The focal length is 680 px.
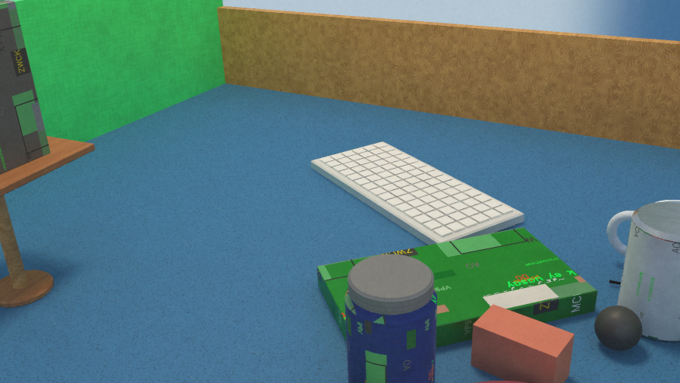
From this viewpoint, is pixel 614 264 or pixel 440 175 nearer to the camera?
pixel 614 264

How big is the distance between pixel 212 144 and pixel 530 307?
0.645 metres

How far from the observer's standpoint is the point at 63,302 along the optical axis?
0.718 metres

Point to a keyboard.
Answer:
(416,194)

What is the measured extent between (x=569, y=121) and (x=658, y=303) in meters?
0.540

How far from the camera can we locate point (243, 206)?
90.7 centimetres

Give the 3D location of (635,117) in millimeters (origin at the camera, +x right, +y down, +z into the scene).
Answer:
(451, -113, 1039)

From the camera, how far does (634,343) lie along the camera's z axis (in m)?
0.596

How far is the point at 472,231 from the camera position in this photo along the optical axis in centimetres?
79.4

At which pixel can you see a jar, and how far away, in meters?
[391, 321], 0.502 meters

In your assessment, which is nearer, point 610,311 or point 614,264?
point 610,311

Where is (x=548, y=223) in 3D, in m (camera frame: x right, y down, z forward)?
(0.254, 0.039, 0.831)

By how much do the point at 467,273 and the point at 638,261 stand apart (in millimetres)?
162

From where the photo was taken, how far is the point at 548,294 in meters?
0.653

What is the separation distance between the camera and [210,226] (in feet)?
2.814

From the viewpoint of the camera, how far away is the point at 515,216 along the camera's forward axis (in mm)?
824

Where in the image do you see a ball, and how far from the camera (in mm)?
(618, 327), 593 mm

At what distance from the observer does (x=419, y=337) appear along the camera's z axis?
1.682 ft

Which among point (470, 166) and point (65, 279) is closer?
point (65, 279)

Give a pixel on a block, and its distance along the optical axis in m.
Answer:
[521, 347], 0.560 m

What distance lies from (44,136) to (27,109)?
0.115ft
